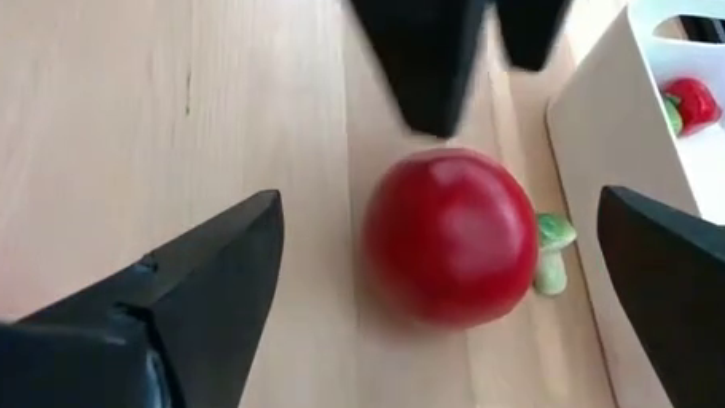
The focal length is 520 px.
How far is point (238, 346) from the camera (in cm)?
8.7
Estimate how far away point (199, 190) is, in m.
0.220
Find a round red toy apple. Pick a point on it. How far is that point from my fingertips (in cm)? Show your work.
Where the fingertips would meet: at (435, 220), depth ≈ 10.9 cm
Round red toy apple: at (451, 230), depth ≈ 17.9 cm
Ahead = object depth - fingertip depth = 17.9 - 10.9 = 7.0 cm
Right of the fingertips ≈ 1.2 cm
Down from the fingertips ≈ 1.5 cm
Distance = sqrt(ahead^2 + right^2 + down^2) = sqrt(7.0^2 + 1.2^2 + 1.5^2) = 7.3 cm
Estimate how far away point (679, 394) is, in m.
0.082
